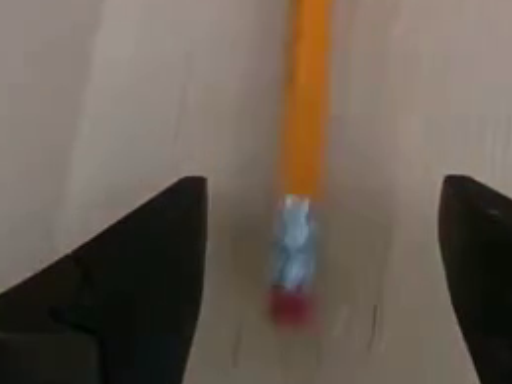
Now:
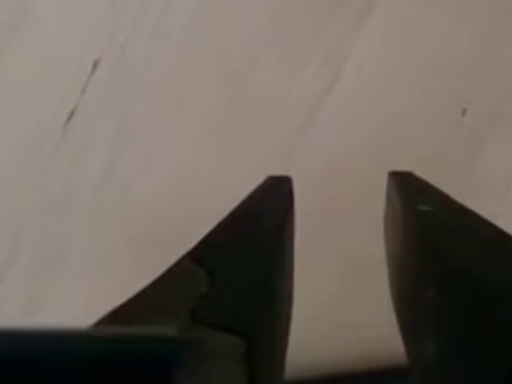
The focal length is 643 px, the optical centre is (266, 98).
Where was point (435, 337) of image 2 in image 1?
on the gripper
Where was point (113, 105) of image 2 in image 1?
out of view
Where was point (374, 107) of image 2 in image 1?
out of view
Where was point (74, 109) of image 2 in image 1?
out of view
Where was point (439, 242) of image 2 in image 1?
on the gripper
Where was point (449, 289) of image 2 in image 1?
on the gripper
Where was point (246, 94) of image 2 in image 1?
out of view
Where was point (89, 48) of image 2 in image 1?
out of view
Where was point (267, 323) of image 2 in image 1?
on the gripper
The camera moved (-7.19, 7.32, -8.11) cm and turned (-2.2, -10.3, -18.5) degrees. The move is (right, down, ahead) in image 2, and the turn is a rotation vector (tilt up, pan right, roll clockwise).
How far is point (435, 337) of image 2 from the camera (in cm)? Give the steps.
Same point in image 1: it moves with the camera, so can't triangulate
Estimated depth ≈ 6.7 cm
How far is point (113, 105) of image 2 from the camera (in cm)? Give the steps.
Same point in image 1: out of view, so can't triangulate
Estimated depth ≈ 18.5 cm
